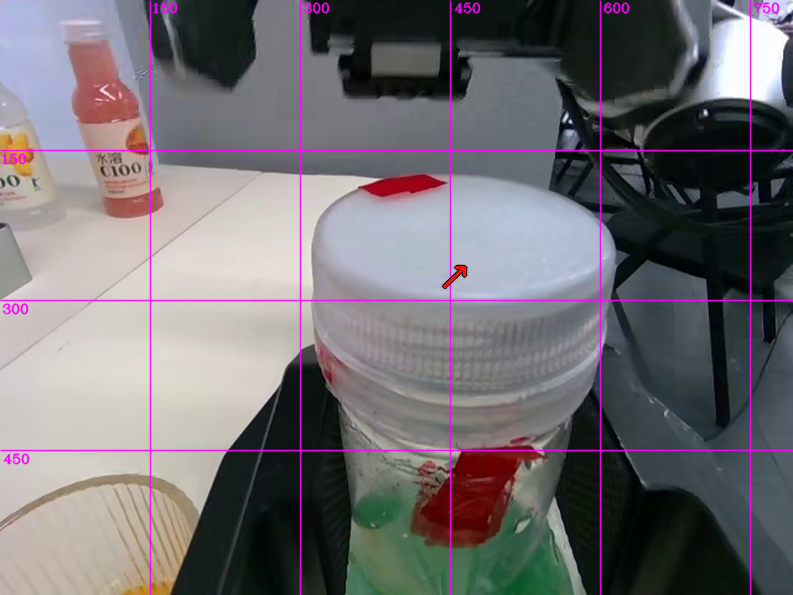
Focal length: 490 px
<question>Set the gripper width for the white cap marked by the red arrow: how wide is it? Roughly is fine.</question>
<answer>I'd estimate 0.04 m.</answer>
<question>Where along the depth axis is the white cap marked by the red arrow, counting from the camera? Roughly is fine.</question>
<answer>Looks like 0.06 m.</answer>
